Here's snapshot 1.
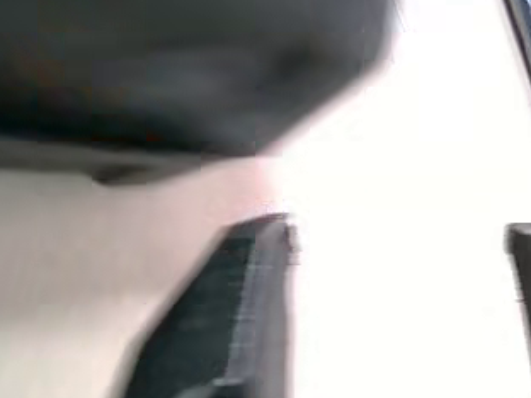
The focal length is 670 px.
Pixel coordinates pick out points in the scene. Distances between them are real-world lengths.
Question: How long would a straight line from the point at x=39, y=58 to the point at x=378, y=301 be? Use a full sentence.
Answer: Taking depth into account, the point at x=39, y=58 and the point at x=378, y=301 are 4.5 inches apart.

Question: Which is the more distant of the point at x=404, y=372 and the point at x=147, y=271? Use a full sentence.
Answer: Between the point at x=147, y=271 and the point at x=404, y=372, the one that lies farther from the camera is the point at x=404, y=372.

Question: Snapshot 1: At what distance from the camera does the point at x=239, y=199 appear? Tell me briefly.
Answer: The depth of the point at x=239, y=199 is 6.4 inches.

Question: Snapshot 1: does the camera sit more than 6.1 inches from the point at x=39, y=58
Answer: no

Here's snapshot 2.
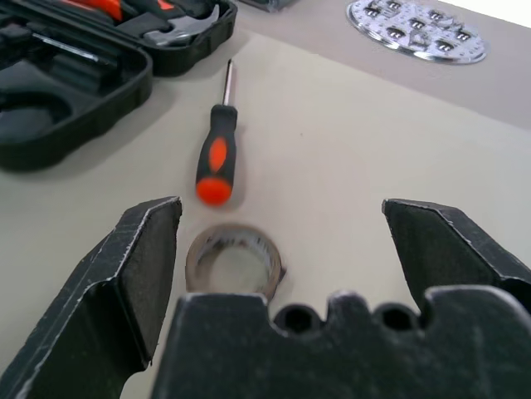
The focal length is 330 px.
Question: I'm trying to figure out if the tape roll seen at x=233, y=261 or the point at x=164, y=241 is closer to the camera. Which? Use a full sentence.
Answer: Measured from the camera, the closer of the tape roll seen at x=233, y=261 and the point at x=164, y=241 is the point at x=164, y=241.

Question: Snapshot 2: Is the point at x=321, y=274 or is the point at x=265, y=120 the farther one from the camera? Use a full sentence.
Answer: Measured from the camera, the farther of the point at x=321, y=274 and the point at x=265, y=120 is the point at x=265, y=120.

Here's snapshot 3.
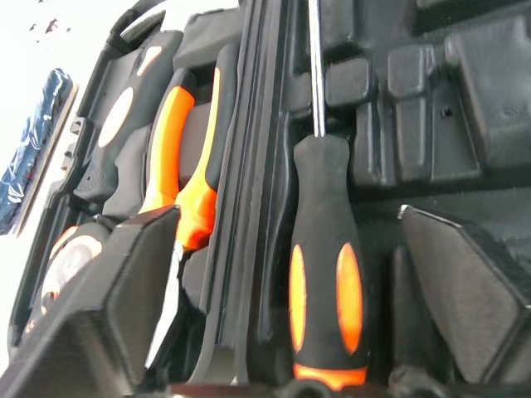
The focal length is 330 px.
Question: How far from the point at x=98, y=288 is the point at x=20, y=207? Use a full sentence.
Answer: The straight-line distance between the point at x=20, y=207 and the point at x=98, y=288 is 10.6 inches.

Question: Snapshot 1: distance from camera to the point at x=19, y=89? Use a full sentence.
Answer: The distance from the camera to the point at x=19, y=89 is 4.6 inches.

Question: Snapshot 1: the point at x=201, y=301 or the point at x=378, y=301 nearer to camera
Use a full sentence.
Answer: Checking the point at x=201, y=301 against the point at x=378, y=301, the one with less depth is the point at x=201, y=301.

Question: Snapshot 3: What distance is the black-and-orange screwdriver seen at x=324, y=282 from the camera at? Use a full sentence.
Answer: By my estimate, the black-and-orange screwdriver seen at x=324, y=282 is 3.9 inches from the camera.

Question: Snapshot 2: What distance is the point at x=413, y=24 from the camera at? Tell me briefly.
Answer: The point at x=413, y=24 sits 18.0 inches from the camera.

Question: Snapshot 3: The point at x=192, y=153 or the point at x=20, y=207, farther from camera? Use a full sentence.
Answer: Comparing the point at x=192, y=153 with the point at x=20, y=207, the object at greater depth is the point at x=20, y=207.

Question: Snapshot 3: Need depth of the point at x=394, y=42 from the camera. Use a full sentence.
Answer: The distance from the camera to the point at x=394, y=42 is 5.2 inches.

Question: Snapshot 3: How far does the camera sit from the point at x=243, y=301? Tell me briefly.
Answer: The point at x=243, y=301 is at a depth of 4.3 inches.

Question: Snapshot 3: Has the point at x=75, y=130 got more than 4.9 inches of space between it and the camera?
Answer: yes

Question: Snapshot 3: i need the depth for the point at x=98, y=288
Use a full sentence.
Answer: The distance from the camera to the point at x=98, y=288 is 2.4 inches.

